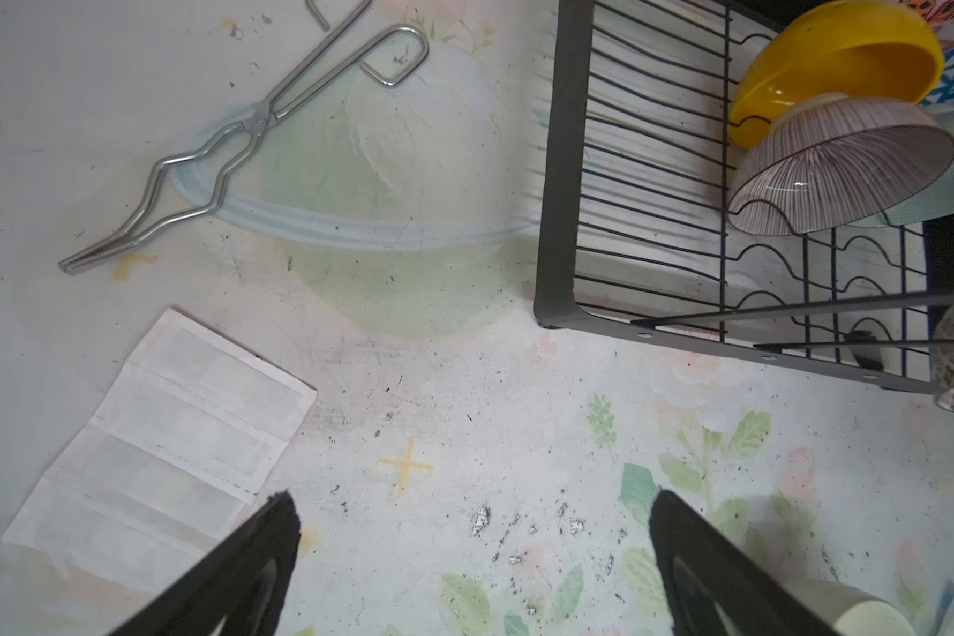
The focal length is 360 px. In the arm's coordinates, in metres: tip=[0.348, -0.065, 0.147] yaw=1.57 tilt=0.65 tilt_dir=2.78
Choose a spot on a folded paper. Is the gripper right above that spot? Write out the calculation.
Folded paper: pixel (158, 434)
Where the gripper would land: (416, 430)
Offset right in the picture: about -0.133 m
Offset up in the picture: about 0.005 m
Picture right, in the arm's axes = (cos(yaw), sin(yaw)) = (cos(1.57), sin(1.57)) = (0.001, 1.000)
Picture up, in the arm's axes = (-sin(yaw), cos(yaw)) = (-1.000, 0.001)
Move = offset right * picture right + offset up * picture up = -0.133 * (0.001, 1.000) + 0.005 * (-1.000, 0.001) = (-0.005, -0.133) m
New position = tip + move = (0.348, -0.065) + (-0.005, -0.133) = (0.343, -0.198) m
Distance to move = sqrt((-0.005)^2 + (-0.133)^2) = 0.133 m
Lined up (within 0.02 m)? 0.133 >= 0.02, so no
